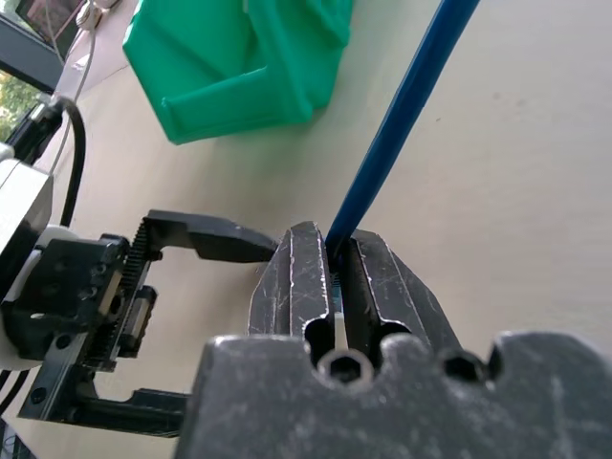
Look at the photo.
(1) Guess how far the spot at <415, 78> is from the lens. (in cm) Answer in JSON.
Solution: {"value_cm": 6.6}
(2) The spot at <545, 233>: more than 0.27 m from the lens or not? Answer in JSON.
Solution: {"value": false}
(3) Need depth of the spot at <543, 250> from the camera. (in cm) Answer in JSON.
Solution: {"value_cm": 11.2}
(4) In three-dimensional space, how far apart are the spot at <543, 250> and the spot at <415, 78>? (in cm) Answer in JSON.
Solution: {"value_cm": 7.8}
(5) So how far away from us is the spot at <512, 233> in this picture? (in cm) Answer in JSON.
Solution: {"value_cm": 12.0}
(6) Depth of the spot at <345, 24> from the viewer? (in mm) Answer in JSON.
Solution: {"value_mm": 200}
